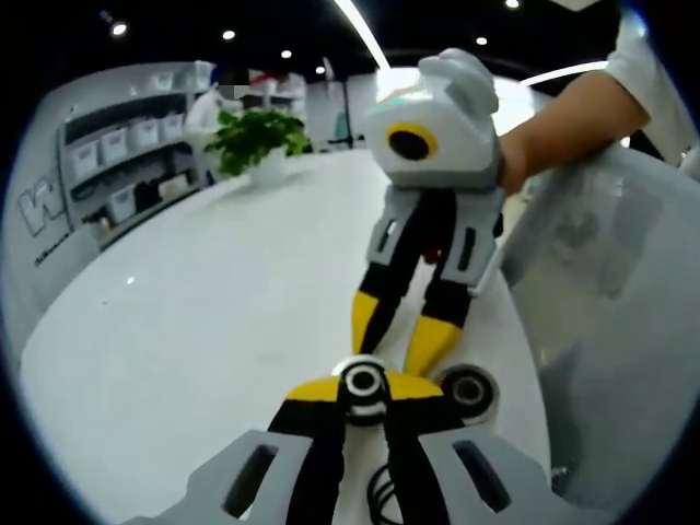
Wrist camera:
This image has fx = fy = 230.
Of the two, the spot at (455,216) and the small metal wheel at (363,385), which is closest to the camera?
small metal wheel at (363,385)
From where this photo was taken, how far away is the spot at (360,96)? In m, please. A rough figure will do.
3.90
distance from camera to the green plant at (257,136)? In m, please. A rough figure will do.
0.59
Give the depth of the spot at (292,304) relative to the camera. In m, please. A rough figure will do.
0.21
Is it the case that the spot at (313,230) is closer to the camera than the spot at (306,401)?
No
